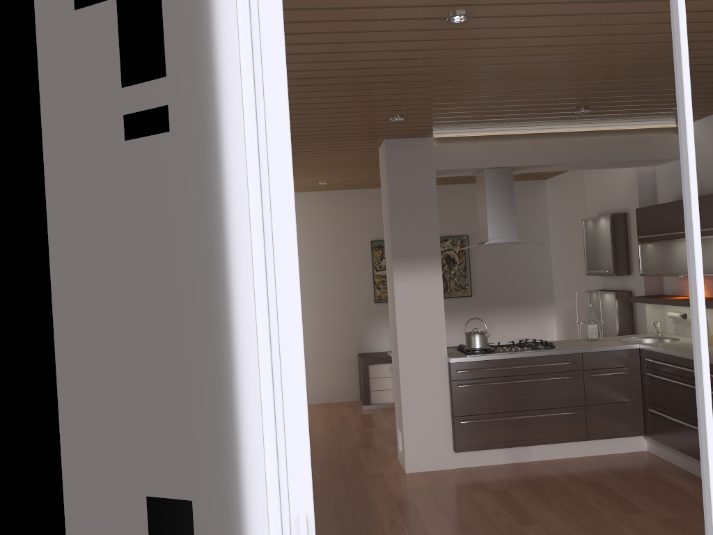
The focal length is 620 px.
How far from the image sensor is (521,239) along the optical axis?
8104 mm

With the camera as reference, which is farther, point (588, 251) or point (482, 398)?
point (588, 251)

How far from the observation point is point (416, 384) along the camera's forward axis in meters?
4.99

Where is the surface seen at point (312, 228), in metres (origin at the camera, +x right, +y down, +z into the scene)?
(-0.55, -0.50, 7.87)

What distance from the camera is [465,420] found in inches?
195

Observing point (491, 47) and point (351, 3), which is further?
point (491, 47)

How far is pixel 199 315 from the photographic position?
1.46 m

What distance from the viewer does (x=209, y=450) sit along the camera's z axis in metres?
1.46

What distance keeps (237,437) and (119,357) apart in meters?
0.34

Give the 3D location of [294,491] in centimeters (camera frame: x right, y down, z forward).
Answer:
(-15, 55, 150)

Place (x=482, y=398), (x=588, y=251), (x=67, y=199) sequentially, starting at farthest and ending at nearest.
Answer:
(x=588, y=251)
(x=482, y=398)
(x=67, y=199)

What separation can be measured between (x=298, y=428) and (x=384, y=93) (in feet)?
8.67

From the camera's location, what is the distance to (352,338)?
7.90 m

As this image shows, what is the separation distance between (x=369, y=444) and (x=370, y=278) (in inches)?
101

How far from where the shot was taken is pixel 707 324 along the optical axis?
4765 millimetres

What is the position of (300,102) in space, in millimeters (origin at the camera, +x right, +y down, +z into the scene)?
(-344, -1010, 3787)

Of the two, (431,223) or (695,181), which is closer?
(695,181)

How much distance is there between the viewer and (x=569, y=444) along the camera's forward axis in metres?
5.10

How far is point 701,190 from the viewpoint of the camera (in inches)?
198

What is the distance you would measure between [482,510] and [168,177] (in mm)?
3491

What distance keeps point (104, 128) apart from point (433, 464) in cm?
421

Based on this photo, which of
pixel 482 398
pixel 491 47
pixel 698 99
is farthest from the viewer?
pixel 482 398

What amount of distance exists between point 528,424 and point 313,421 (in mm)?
2750
